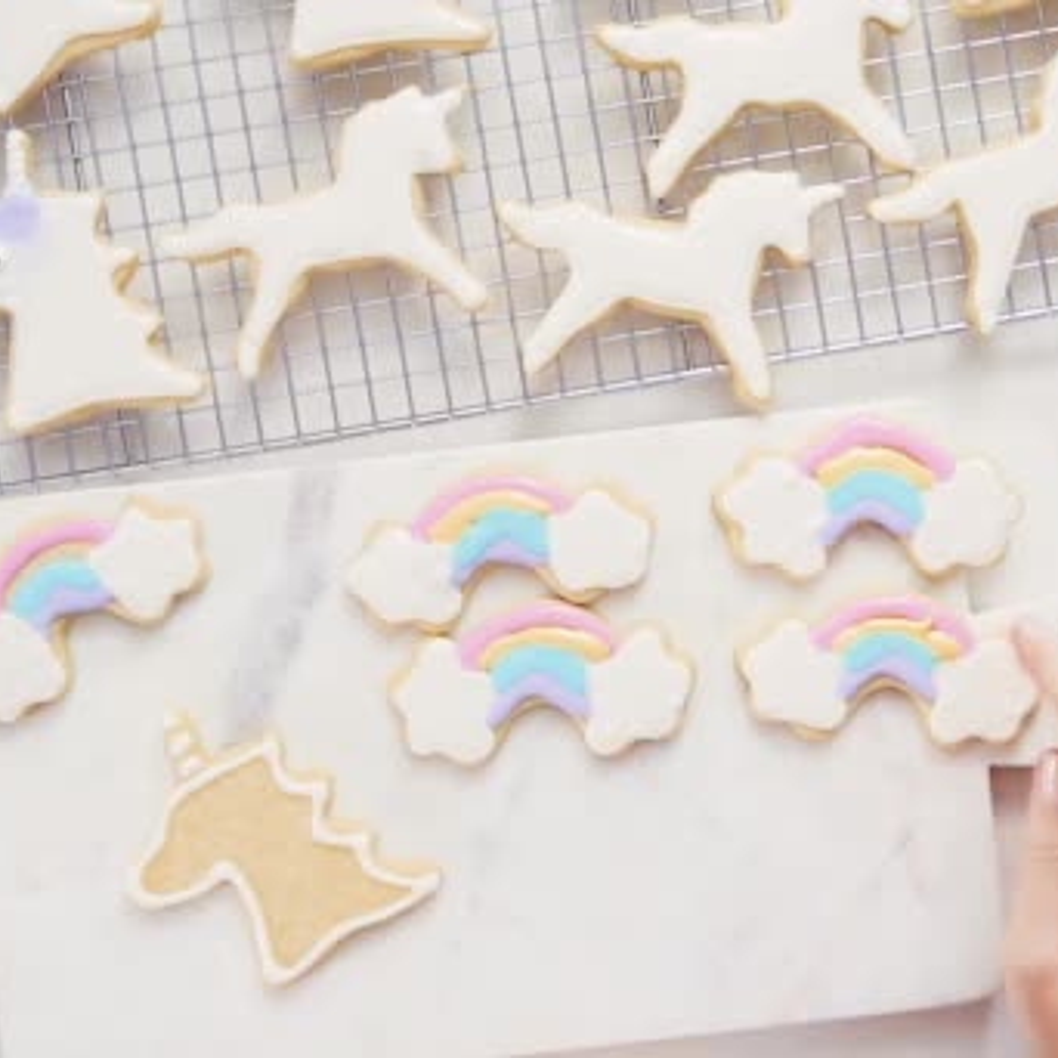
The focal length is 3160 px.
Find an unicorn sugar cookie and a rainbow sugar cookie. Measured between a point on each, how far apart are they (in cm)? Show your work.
Unicorn sugar cookie: pixel (675, 264), depth ≈ 99.6 cm
Rainbow sugar cookie: pixel (499, 542), depth ≈ 100.5 cm
Difference in the image plane ≈ 10.4 cm
Depth difference = 100.5 − 99.6 = 0.9 cm
Distance = √(difference in the image plane² + depth difference²) = √(10.4² + 0.9²) = 10.4 cm
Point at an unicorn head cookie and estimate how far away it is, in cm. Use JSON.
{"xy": [54, 304], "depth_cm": 99.4}
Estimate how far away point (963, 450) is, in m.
1.025
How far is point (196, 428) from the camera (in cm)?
102.5
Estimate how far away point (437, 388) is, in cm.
102.3
